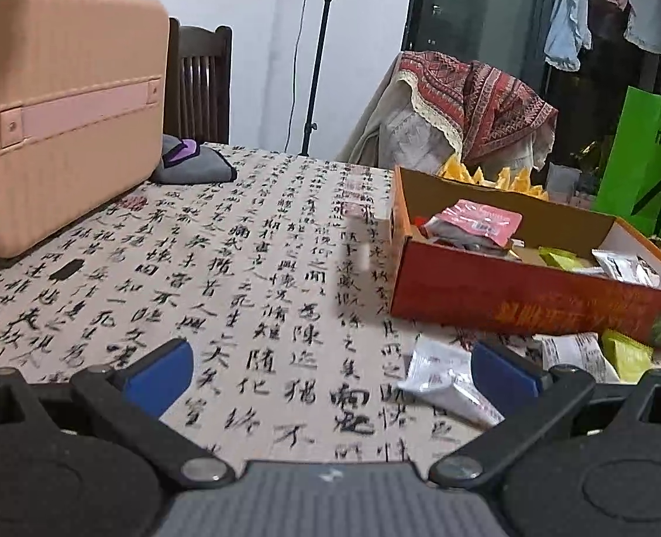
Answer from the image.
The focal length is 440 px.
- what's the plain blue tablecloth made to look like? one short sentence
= The tablecloth isn't plain blue, it's off-white with black Chinese characters.
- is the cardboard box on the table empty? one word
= No
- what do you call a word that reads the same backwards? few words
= a palindrome
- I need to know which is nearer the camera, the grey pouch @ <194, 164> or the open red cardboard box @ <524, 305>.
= open red cardboard box
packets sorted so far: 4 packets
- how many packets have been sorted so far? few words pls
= 4 packets
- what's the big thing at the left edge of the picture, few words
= a pinkish-tan hard-shell case
